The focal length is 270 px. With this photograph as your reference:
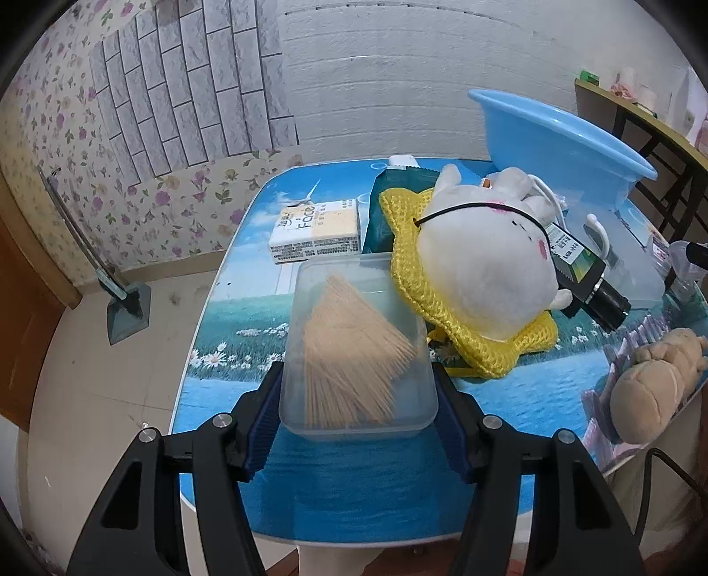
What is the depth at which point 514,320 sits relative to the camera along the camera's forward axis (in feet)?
0.327

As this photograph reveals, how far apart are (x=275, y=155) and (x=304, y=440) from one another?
0.774m

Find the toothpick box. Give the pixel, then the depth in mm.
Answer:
[356, 350], 103 mm

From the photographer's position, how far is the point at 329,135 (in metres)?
0.652

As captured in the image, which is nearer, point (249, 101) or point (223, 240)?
point (249, 101)

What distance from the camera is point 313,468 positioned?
0.334 ft

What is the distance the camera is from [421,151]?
696 mm

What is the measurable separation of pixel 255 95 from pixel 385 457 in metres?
0.786

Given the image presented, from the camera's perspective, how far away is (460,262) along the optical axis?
0.315 ft

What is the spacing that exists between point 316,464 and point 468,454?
7.0 centimetres

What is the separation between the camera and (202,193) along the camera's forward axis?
0.747 m

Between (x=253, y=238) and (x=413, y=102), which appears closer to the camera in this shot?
(x=253, y=238)

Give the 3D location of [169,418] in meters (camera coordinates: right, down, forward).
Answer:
(-0.587, 0.383, 0.643)

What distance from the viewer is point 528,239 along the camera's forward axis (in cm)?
9.5

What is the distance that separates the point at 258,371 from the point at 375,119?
71.6 cm

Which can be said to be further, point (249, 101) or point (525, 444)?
point (249, 101)

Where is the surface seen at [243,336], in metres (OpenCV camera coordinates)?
(-0.067, 0.024, 0.152)

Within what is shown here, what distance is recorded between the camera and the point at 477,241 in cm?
9.5
